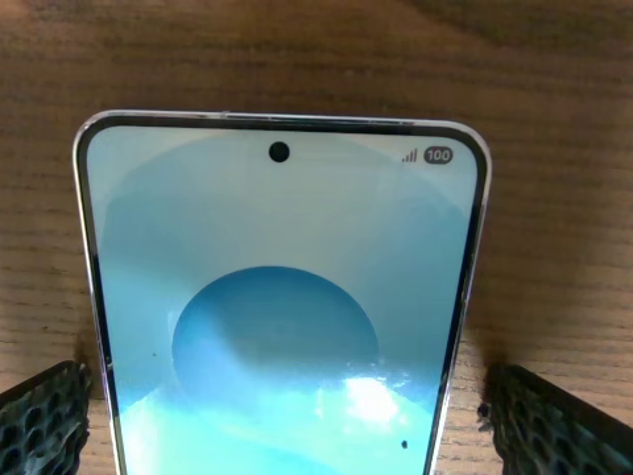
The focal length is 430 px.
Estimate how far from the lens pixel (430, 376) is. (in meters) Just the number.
0.094
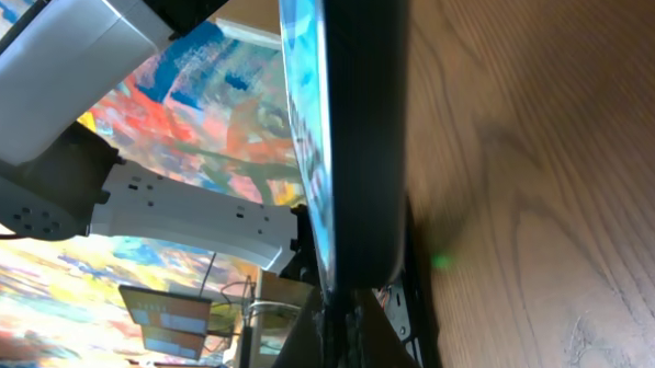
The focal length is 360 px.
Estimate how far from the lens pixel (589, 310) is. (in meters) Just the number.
0.237
